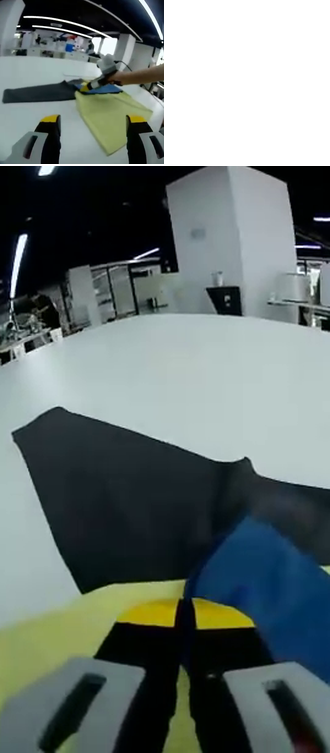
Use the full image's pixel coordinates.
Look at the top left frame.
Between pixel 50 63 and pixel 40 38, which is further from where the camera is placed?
pixel 40 38

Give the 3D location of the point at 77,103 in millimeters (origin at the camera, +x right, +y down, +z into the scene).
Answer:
(-18, 80, 302)

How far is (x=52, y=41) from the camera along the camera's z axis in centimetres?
202.8

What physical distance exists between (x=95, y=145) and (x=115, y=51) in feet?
16.330

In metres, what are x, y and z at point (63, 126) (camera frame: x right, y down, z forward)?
(-0.055, 0.121, 0.193)

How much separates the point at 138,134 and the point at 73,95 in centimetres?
30.3

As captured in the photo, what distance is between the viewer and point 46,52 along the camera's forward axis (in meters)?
4.471

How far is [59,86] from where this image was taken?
0.384 m

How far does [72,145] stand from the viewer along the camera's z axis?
0.478 ft

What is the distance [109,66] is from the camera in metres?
0.300

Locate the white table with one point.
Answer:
(10,122)

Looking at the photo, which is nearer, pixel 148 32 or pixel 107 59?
pixel 107 59

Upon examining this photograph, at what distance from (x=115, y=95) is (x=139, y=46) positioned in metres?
5.308

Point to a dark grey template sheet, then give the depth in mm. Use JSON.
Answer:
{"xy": [36, 94], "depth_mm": 283}

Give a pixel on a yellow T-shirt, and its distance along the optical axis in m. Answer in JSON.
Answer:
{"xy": [110, 112], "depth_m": 0.280}

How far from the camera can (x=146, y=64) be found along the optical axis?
11.229 feet

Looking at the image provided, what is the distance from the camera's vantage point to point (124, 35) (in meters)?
3.625

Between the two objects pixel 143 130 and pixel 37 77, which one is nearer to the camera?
pixel 143 130

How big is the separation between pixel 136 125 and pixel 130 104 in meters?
0.345

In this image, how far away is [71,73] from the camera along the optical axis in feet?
1.956
